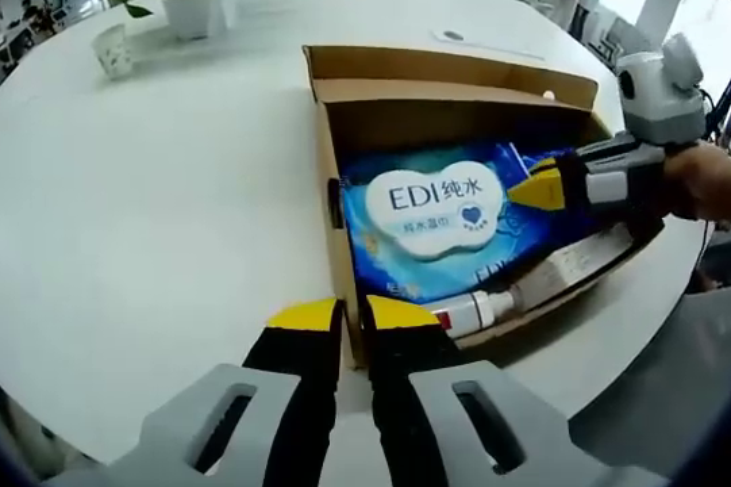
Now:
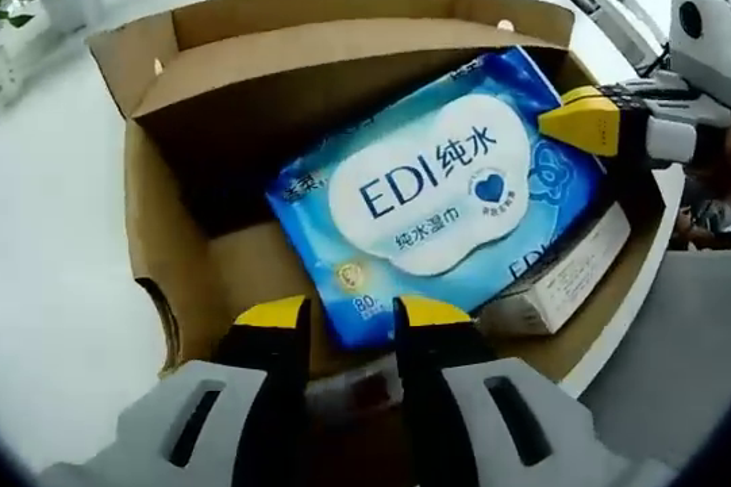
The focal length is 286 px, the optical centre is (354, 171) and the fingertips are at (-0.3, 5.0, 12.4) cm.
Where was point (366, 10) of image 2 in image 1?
[444, 74]
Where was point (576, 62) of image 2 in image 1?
[595, 120]
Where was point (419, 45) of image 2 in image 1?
[479, 98]
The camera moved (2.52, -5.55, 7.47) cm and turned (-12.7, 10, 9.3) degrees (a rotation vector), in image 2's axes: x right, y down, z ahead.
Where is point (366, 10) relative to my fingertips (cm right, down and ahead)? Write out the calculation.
In image 1: (444, 74)
Lens distortion: too large to triangulate
Depth by eye ≈ 24.2 cm
Right of the camera ≈ 1.2 cm
Down from the camera ≈ -15.4 cm
Offset = (right, down, depth) − fingertips = (1.2, -15.4, 24.2) − (-0.3, 5.0, 12.4) = (1.5, -20.4, 11.8) cm
Would the fingertips close on that exact spot? no
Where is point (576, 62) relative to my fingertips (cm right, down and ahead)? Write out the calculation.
In image 1: (595, 120)
Lens distortion: too large to triangulate
Depth by eye ≈ 16.5 cm
Right of the camera ≈ 17.8 cm
Down from the camera ≈ -8.7 cm
Offset = (right, down, depth) − fingertips = (17.8, -8.7, 16.5) − (-0.3, 5.0, 12.4) = (18.1, -13.7, 4.1) cm
Would the fingertips close on that exact spot? no
